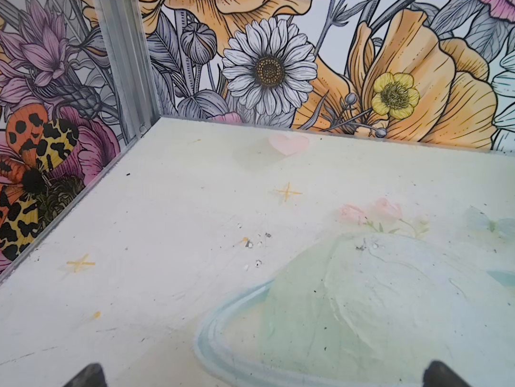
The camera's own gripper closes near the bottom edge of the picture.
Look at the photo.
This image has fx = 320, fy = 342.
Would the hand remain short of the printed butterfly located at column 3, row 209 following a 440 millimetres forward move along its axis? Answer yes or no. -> no
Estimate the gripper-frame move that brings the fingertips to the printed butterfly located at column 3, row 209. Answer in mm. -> It's 247 millimetres left, 57 millimetres down and 211 millimetres forward in the gripper's frame.
